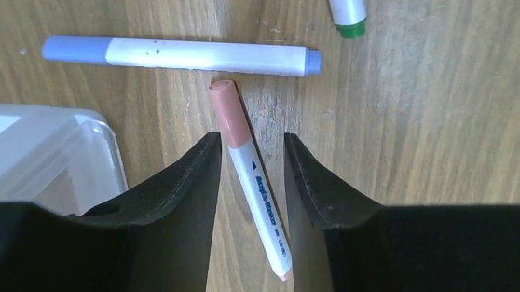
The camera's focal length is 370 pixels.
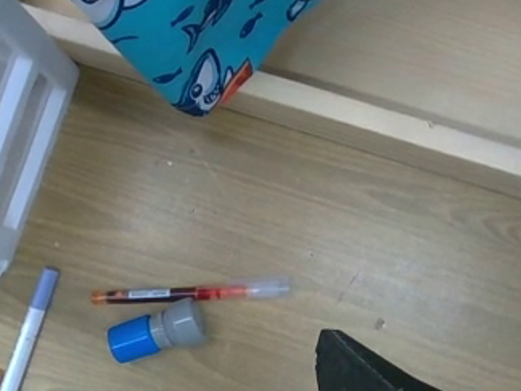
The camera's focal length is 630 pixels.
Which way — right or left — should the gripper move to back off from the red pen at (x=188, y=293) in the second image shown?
left
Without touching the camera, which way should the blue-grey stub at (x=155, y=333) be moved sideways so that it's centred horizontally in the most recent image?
right
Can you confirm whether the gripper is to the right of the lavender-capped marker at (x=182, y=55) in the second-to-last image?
Yes.
